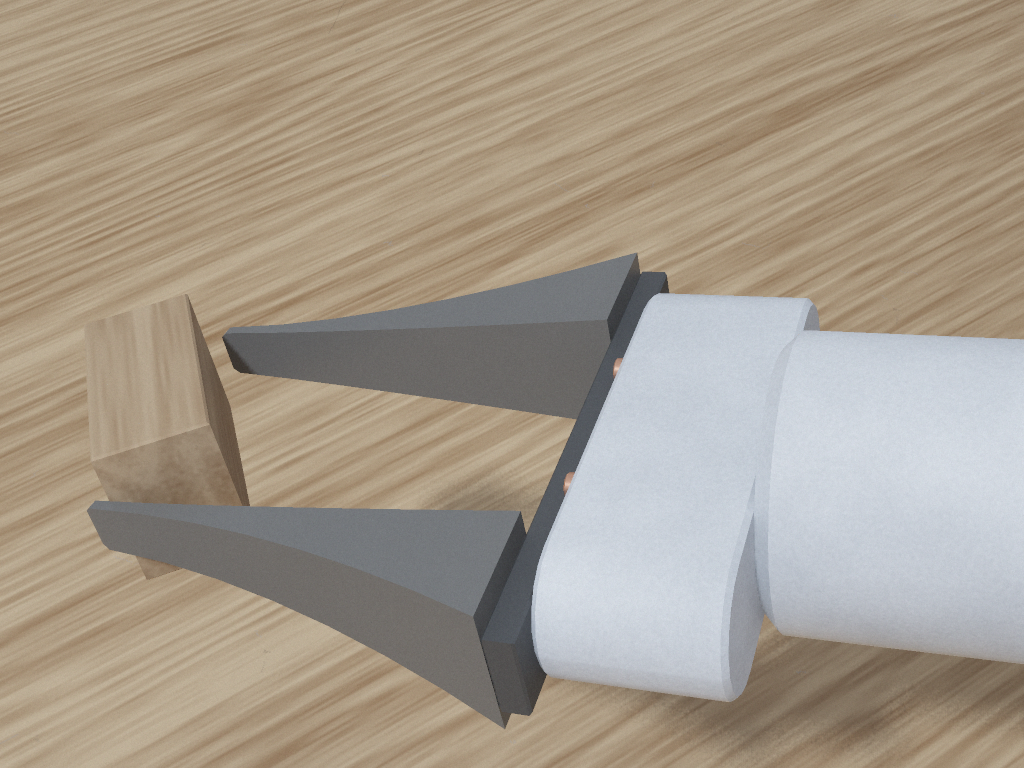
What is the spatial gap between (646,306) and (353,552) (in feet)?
0.27

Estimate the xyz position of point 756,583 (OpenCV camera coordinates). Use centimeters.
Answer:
(4.2, 3.4, 24.0)

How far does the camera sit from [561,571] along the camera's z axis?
0.756ft

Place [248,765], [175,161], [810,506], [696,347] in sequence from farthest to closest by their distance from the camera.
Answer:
[175,161] > [248,765] > [696,347] > [810,506]

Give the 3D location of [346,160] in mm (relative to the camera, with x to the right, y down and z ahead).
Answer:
(-79, -107, 665)

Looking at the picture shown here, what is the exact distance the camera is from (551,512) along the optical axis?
0.25 metres

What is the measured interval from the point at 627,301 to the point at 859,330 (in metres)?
0.33

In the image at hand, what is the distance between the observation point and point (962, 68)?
0.71m

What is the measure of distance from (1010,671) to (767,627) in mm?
87

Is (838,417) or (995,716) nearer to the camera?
(838,417)

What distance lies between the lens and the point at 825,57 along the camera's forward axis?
711mm

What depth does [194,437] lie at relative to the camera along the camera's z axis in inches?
10.85

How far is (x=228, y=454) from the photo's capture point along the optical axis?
293 mm

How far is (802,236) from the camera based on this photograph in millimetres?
634

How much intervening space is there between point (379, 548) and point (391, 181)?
0.43 meters

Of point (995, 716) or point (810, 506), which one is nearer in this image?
point (810, 506)

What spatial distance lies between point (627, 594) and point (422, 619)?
36 millimetres

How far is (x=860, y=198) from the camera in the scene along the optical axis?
649mm

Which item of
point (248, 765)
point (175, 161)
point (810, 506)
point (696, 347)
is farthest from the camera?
point (175, 161)

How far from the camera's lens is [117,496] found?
278 mm

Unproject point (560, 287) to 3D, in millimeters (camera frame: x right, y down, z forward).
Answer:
(10, -21, 298)

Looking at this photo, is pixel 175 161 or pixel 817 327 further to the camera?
pixel 175 161

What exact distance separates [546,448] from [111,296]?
0.679 feet
